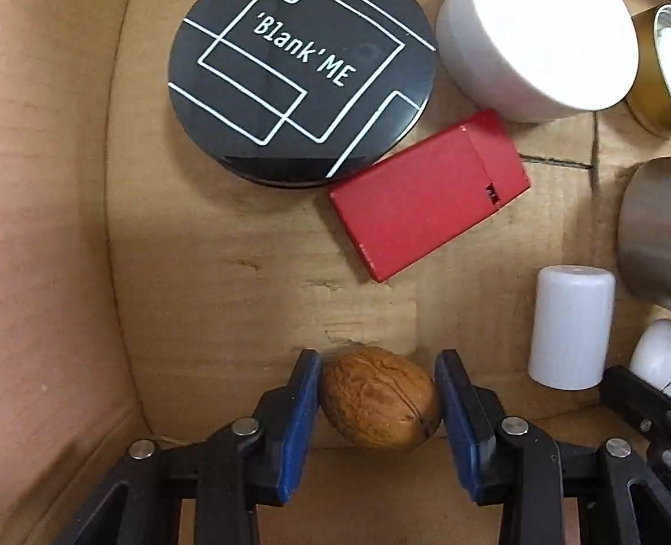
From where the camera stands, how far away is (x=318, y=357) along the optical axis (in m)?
0.114

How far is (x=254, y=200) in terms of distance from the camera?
10.6 cm

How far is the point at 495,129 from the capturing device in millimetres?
92

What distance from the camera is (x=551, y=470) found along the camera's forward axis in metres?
0.053

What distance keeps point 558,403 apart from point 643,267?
0.229 feet

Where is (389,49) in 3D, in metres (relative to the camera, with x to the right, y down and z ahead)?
(0.011, -0.052, 0.071)

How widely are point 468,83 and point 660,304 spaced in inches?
4.21

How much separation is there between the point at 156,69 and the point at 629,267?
187 mm

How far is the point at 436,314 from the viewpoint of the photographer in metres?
0.115

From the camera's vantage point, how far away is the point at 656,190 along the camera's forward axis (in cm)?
8.3

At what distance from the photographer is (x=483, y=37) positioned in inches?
2.54

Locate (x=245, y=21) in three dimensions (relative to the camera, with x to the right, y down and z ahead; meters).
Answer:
(-0.023, -0.058, 0.067)

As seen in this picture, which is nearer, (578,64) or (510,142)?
(578,64)

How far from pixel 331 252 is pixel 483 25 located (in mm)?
78

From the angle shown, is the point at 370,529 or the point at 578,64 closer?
the point at 578,64

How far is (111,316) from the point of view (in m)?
0.114

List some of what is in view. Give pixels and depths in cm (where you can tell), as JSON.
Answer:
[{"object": "cardboard box", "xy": [15, 196]}, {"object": "white jar", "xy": [541, 28], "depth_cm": 6.2}, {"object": "red flat box", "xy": [428, 194], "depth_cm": 9.5}, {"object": "small white cylinder", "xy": [571, 327], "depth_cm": 9.4}, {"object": "brown walnut", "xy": [380, 404], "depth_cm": 9.4}]

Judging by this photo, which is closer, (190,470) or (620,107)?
(190,470)
